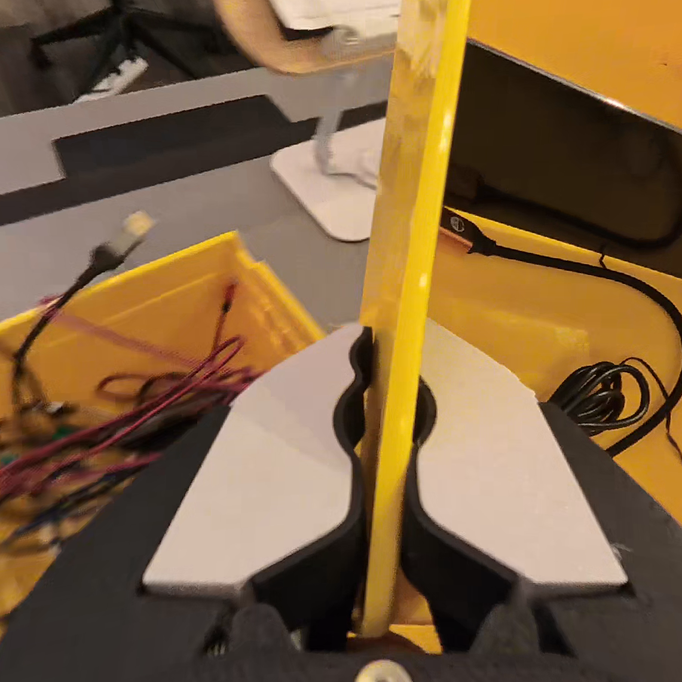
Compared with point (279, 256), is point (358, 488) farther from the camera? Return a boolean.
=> false
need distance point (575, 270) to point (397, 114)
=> 11.4 cm
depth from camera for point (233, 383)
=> 35.7 cm
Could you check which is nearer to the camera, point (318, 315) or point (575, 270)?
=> point (575, 270)
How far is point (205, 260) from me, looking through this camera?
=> 34.7 cm
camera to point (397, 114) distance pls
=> 14.6 cm
